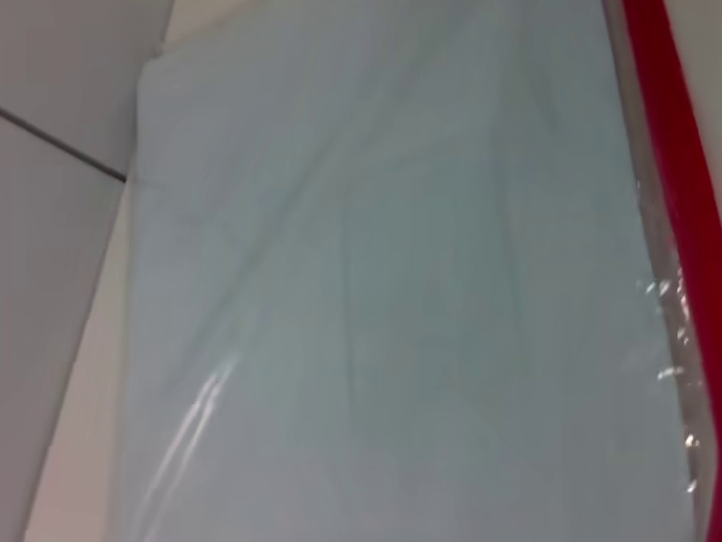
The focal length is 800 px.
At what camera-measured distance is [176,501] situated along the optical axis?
0.29 m

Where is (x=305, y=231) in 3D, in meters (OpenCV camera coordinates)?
(-0.021, -0.015, 0.297)

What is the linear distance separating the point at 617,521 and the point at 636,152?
4.01 inches

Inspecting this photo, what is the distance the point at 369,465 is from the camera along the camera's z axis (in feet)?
0.81

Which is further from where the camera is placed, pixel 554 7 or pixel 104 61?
pixel 104 61

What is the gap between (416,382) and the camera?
0.25 meters

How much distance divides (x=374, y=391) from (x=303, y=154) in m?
0.10

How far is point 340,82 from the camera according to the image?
0.31 m

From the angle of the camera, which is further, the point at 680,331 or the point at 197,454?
the point at 197,454

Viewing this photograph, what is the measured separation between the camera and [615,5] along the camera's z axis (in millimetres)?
252

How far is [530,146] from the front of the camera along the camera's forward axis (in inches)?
9.92

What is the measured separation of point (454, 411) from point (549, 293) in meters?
0.04

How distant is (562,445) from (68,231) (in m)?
0.24

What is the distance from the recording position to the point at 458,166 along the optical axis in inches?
10.44

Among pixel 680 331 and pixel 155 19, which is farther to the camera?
pixel 155 19

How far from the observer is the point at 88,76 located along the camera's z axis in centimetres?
36.5

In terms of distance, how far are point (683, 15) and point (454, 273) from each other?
0.333 ft

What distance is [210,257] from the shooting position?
1.059 ft

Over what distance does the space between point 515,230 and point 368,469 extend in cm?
8.6

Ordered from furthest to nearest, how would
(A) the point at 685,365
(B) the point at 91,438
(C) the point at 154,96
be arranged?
(C) the point at 154,96 > (B) the point at 91,438 > (A) the point at 685,365

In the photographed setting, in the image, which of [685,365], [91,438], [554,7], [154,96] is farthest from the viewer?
[154,96]

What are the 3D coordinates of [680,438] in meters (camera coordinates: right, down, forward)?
(0.078, 0.041, 0.199)

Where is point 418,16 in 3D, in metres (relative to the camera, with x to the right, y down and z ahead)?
(0.021, -0.096, 0.300)
